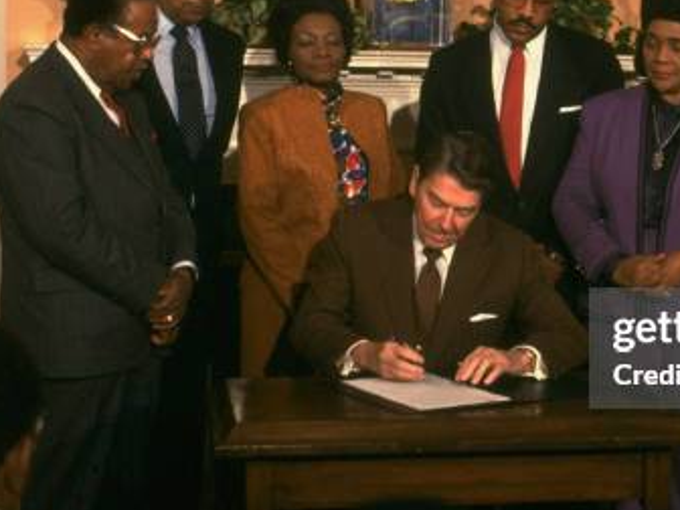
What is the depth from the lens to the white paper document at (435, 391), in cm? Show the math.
Opposite edges: (341, 383), (510, 400)
Physical size parallel to the image plane ≈ 34.5 cm
Size in the image = sqrt((510 - 341)^2 + (400 - 383)^2) = 170 px
Focal length ≈ 1650 px
Distance from the camera = focal length * physical size / size in the image = 1650 * 34.5 / 170 = 334.9 cm
